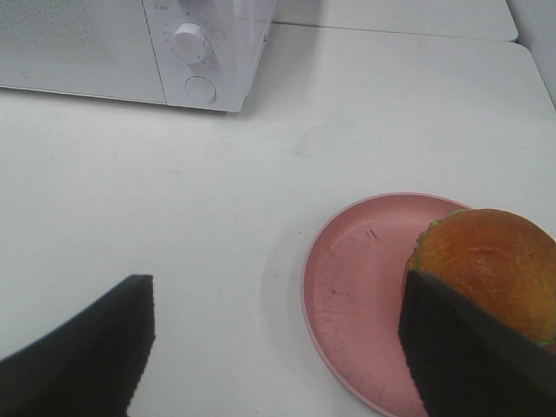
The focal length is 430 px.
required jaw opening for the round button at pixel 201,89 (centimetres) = 4
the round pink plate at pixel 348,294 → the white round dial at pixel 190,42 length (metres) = 0.29
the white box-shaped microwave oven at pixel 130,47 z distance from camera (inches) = 19
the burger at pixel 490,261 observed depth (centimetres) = 28
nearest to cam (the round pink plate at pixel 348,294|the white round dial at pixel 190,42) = round pink plate
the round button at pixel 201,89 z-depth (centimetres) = 50
